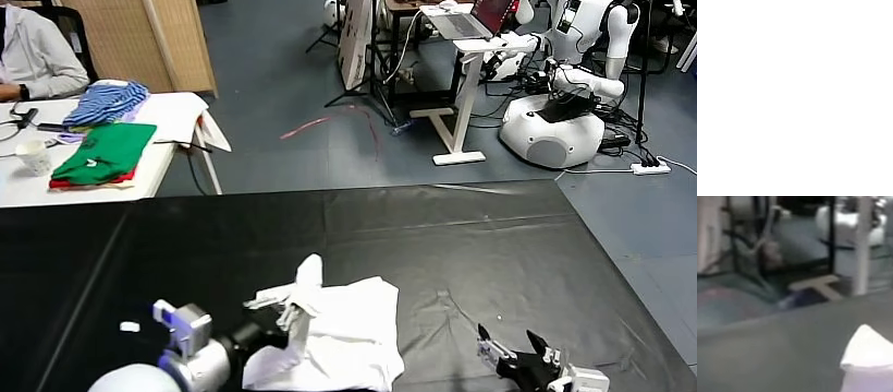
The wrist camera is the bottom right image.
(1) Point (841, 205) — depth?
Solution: The camera is 325.3 cm from point (841, 205).
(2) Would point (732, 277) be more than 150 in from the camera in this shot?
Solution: No
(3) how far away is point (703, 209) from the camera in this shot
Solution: Around 244.6 cm.
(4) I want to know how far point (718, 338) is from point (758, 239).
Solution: Looks like 177.2 cm.
